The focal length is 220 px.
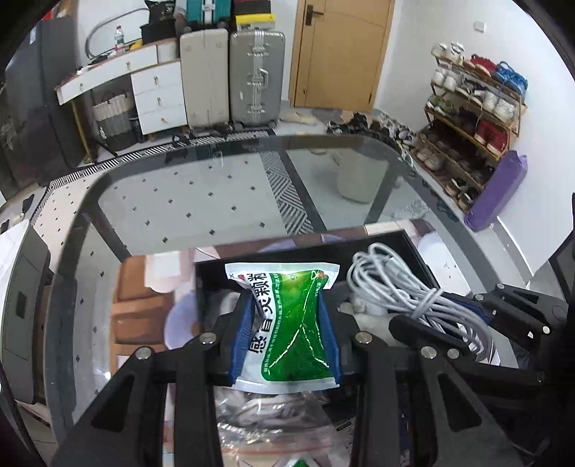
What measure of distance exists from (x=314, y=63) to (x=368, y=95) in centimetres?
68.5

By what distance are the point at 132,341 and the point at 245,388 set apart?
14.2cm

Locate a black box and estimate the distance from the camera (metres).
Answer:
(388, 239), 0.176 metres

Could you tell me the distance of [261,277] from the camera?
0.117 m

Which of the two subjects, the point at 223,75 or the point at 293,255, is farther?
the point at 223,75

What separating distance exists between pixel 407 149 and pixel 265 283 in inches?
71.32

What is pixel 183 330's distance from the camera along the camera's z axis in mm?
175

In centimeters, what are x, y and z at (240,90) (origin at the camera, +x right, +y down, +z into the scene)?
(-28.9, -94.5, 116.0)

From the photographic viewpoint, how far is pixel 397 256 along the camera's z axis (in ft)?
0.478

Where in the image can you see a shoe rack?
(471, 119)

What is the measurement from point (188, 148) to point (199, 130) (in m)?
1.156

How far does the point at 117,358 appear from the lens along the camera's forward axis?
0.466 ft

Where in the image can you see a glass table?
[216,201]

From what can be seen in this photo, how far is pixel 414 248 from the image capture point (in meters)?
0.166

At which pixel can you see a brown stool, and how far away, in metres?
(133, 298), 0.185 metres

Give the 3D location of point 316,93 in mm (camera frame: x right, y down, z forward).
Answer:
(285, -1357, 1725)

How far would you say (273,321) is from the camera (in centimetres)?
10.8

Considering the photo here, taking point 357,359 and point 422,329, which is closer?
point 357,359

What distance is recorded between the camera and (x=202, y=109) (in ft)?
3.930

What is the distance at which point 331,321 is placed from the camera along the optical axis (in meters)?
0.089

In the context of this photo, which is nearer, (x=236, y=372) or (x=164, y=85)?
(x=236, y=372)
